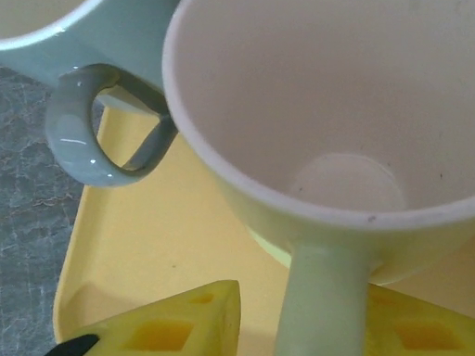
**Question:** Horizontal position check: is the tray at column 154, row 238 right or left of the mug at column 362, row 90 in the image? Return JSON.
**Answer:** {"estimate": "left"}

**Question:** to bring the mug to the tray at column 154, row 238, closer to camera or farther from camera? Return JSON.
**Answer:** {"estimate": "farther"}

**Question:** which way vertically in the image should the gripper go to back away from the mug, down or up? Return JSON.
**Answer:** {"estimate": "down"}

**Question:** As seen in the frame, should the tray at column 154, row 238 be carried up or down to reach the mug? Return JSON.
**Answer:** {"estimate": "up"}

